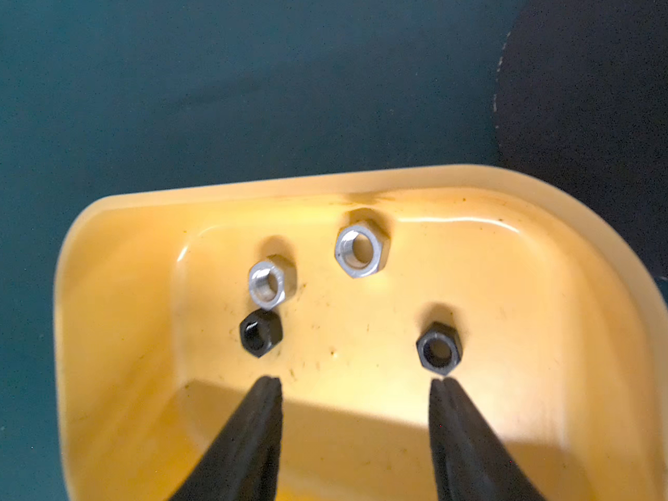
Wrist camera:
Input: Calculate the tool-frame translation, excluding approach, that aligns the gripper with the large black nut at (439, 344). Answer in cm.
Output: 4.0 to the right / 3.3 down
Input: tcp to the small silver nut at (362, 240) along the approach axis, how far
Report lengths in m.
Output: 0.077
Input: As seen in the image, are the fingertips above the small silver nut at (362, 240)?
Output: no
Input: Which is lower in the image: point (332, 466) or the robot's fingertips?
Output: point (332, 466)
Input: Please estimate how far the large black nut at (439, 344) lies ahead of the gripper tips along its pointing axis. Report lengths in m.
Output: 0.049
